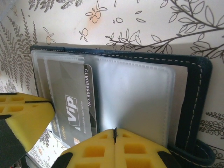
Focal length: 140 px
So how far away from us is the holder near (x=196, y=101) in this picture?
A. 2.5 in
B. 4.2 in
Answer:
A
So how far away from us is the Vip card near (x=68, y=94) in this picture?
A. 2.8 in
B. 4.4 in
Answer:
B
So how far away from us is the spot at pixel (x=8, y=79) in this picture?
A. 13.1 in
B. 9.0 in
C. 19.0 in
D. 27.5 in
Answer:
B
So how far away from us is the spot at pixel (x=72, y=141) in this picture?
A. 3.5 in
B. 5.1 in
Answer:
B
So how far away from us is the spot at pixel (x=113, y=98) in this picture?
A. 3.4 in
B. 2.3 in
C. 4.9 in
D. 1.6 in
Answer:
A
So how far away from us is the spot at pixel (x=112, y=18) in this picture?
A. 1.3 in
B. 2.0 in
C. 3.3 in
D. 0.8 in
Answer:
C
